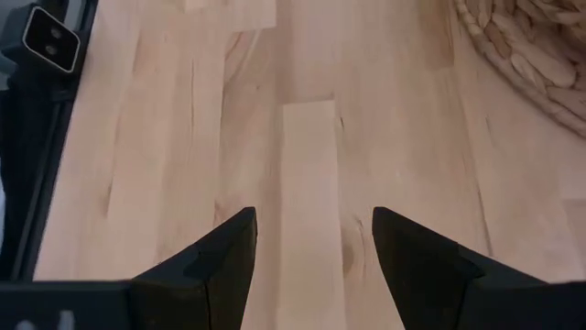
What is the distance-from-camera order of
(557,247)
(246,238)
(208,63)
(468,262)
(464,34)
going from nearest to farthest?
(468,262) < (246,238) < (557,247) < (464,34) < (208,63)

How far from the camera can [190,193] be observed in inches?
9.01

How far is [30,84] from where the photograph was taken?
0.935 feet

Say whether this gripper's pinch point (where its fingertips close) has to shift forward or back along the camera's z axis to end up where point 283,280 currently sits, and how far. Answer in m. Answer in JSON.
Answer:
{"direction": "forward", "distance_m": 0.089}

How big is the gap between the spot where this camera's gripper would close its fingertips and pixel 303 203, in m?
0.103

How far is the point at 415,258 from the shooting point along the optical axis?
78mm

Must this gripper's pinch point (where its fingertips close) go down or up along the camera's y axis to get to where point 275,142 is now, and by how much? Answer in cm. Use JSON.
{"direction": "up", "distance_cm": 3.7}

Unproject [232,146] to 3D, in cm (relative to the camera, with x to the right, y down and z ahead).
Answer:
(-4.7, -1.6, 23.5)

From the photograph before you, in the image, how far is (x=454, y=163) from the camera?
20.1 centimetres

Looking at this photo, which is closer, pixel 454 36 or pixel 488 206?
pixel 488 206

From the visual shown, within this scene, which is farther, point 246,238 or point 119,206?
point 119,206

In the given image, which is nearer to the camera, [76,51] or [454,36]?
[454,36]

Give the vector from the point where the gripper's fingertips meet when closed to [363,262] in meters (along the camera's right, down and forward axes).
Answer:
(0.036, 0.044, 0.084)

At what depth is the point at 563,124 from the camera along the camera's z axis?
0.645 ft

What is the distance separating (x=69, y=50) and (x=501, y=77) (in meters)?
0.365

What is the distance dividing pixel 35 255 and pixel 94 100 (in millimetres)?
140

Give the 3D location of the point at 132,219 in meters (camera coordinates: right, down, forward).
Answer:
(-0.124, 0.041, 0.231)

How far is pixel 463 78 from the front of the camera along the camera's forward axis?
21.8cm

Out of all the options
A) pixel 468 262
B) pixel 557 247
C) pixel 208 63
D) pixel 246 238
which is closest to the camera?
pixel 468 262

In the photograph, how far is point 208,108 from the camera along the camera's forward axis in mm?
249

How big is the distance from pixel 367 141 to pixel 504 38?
0.121 meters

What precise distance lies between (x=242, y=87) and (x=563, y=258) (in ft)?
0.811

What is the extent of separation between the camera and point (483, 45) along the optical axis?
0.706 feet

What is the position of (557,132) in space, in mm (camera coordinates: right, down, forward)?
(176, -23, 196)

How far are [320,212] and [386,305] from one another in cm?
7.1

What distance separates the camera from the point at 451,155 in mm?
203

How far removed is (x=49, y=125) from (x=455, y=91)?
350 millimetres
